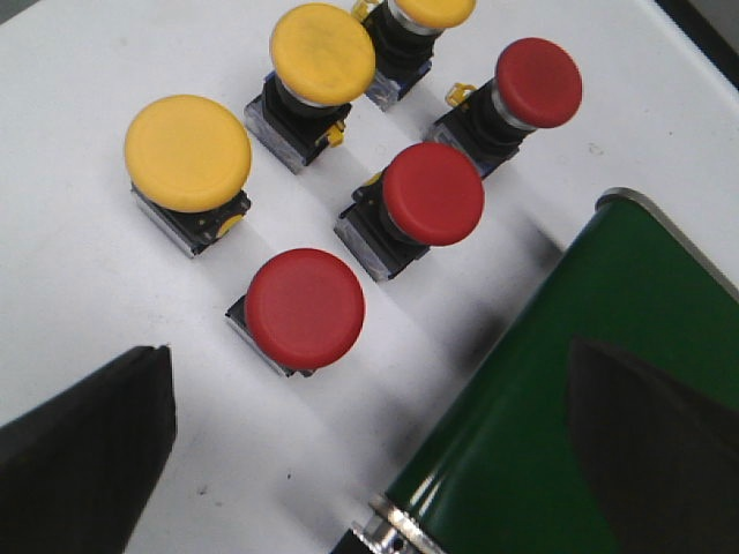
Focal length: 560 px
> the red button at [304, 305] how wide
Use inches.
Best guess: 1.5 in.
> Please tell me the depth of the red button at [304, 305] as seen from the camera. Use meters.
Maybe 0.178 m.
